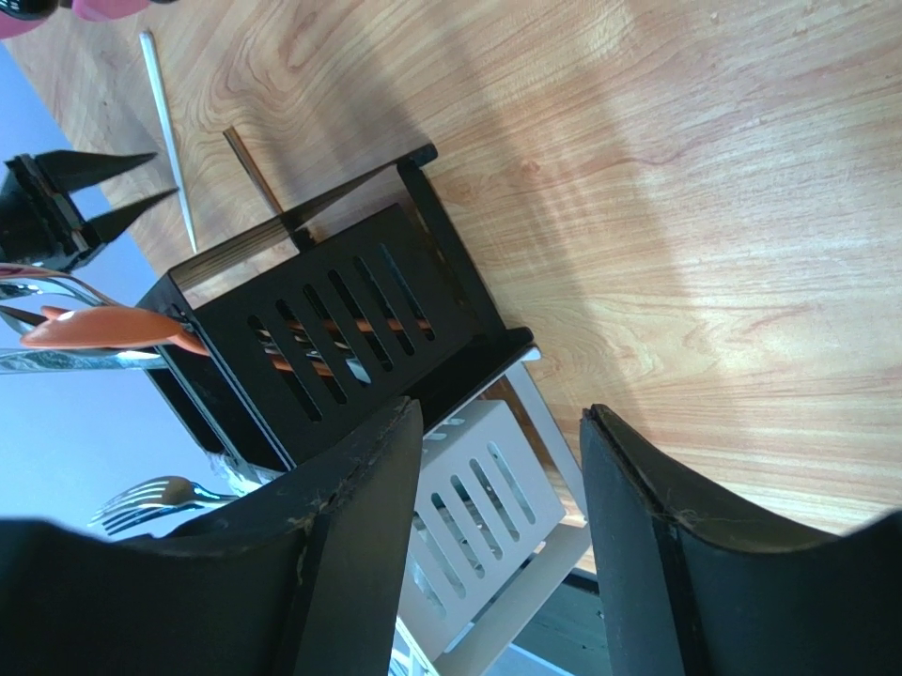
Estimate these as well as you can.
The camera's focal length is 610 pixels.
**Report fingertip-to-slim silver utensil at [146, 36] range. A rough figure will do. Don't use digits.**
seventeen inches

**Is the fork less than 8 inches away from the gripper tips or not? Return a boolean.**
false

